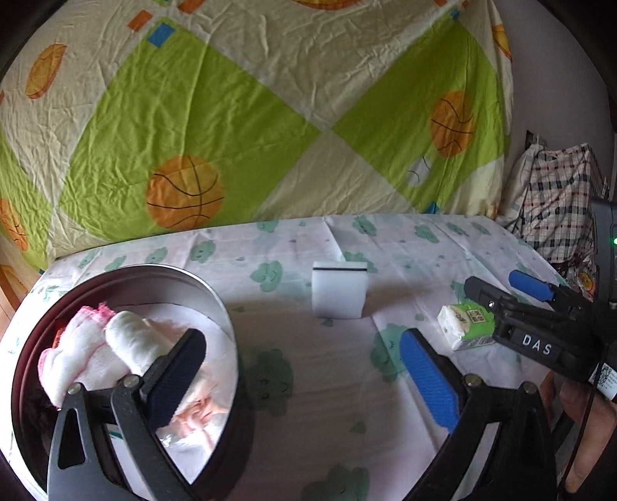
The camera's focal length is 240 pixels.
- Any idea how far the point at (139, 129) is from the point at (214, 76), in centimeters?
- It comes to 14.2 centimeters.
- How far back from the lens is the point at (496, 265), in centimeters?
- Estimated at 31.3 centimeters.
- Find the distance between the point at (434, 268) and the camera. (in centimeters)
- Estimated at 31.1 centimeters.
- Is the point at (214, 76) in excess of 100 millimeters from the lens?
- yes
